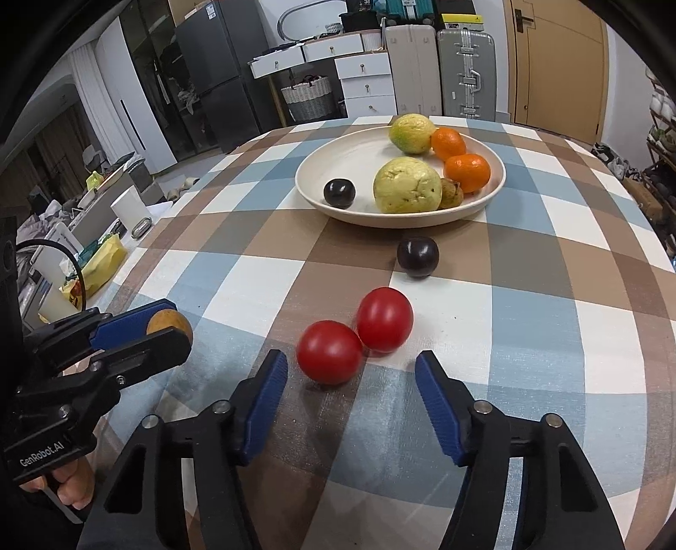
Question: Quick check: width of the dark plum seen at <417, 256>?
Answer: 2.6 centimetres.

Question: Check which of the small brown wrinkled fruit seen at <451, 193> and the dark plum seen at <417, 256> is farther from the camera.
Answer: The small brown wrinkled fruit.

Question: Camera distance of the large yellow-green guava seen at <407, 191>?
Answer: 15.3 centimetres.

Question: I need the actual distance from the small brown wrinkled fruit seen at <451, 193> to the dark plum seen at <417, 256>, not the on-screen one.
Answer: 6.7 centimetres.

